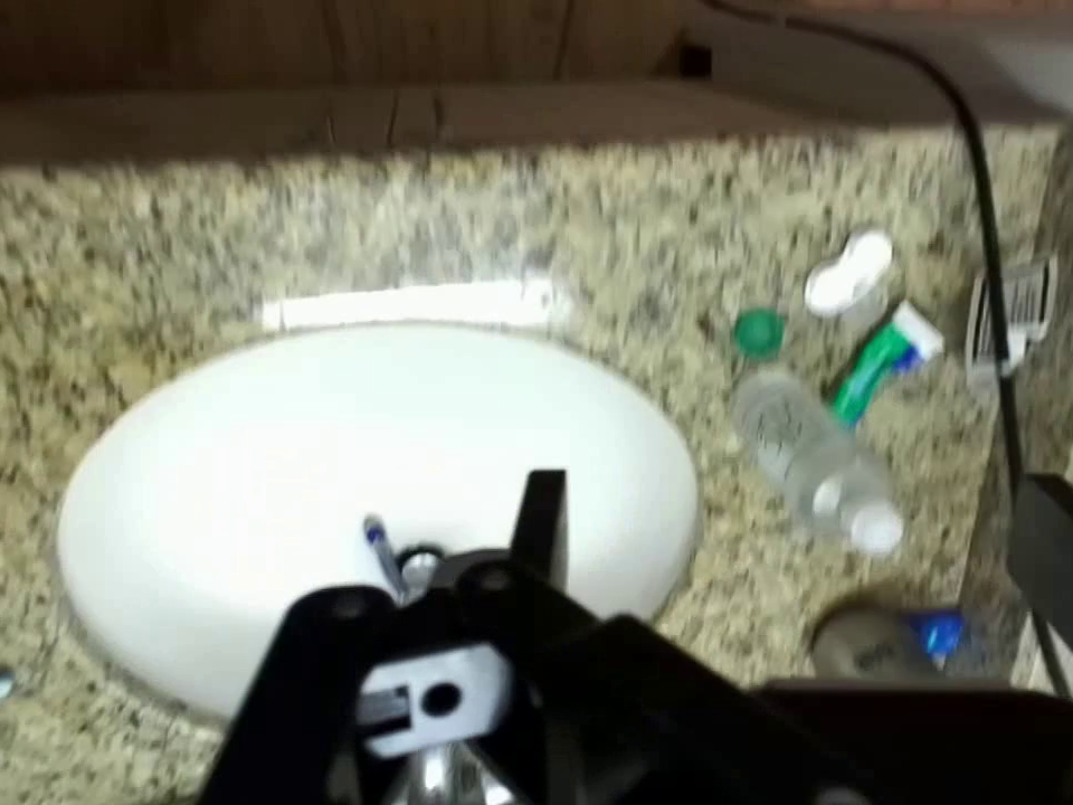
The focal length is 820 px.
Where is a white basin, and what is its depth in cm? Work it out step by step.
Location: (372, 414)
Edges: (59, 572), (678, 430)
Size in the image = sqrt((678 - 59)^2 + (572 - 430)^2) = 635 px
Real size: about 40.7 cm
Depth = focal length * real size / size in the image = 820 * 40.7 / 635 = 52.6 cm
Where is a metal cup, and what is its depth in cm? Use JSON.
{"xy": [870, 647], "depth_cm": 64.5}
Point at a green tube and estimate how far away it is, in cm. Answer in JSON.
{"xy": [873, 365], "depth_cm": 58.6}
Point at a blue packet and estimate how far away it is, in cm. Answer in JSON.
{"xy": [939, 628], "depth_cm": 69.7}
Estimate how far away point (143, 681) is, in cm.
55.5
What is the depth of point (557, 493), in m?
0.145
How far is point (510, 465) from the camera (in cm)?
57.6
